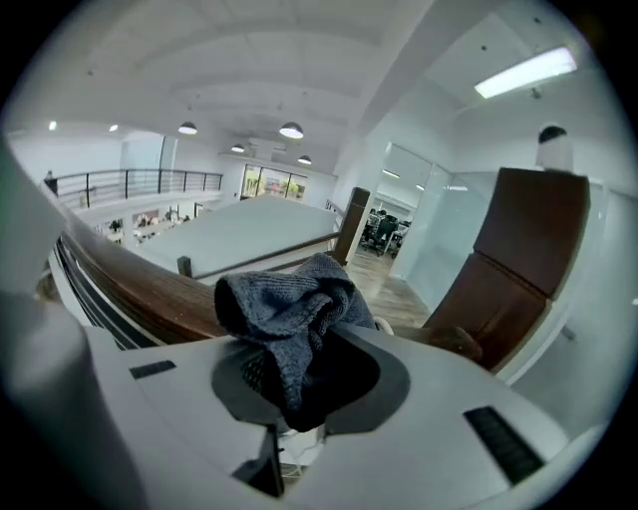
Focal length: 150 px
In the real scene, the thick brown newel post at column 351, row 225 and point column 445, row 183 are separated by 8.4 feet, point to point.
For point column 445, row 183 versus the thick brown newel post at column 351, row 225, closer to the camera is the thick brown newel post at column 351, row 225.
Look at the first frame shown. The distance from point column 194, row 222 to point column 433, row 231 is 13.4 feet.
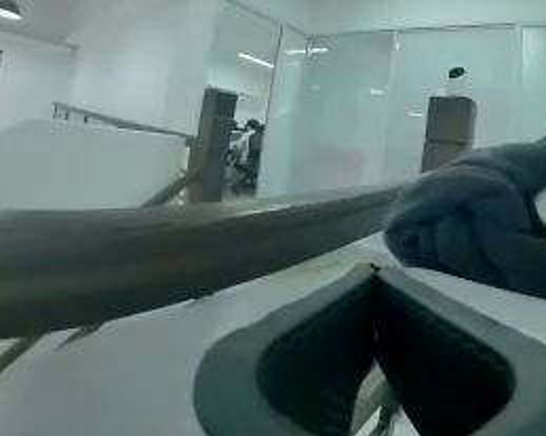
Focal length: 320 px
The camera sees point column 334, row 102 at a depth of 11.7 feet.
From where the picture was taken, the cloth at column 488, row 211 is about 0.5 feet away.
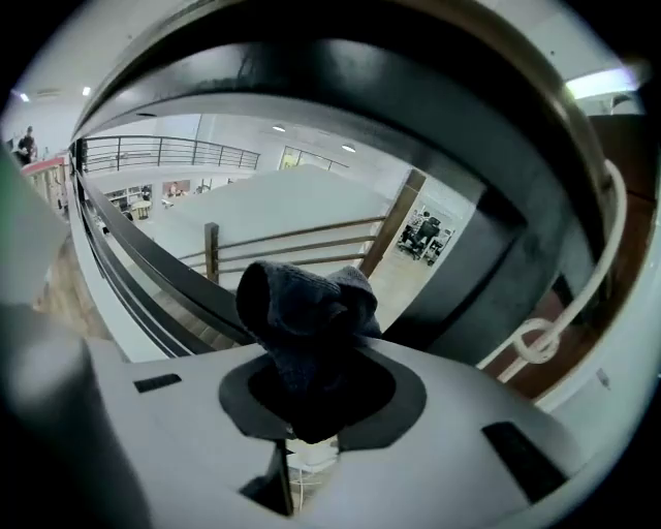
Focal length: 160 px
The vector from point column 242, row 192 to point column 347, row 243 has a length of 4.8 feet.
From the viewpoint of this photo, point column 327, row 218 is 5.3 feet away.
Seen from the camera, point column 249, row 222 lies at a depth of 6.1 feet.
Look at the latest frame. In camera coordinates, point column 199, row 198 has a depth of 6.2 feet.
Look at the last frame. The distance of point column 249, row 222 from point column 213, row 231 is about 2.2 feet.
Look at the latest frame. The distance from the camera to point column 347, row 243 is 5.4 feet.
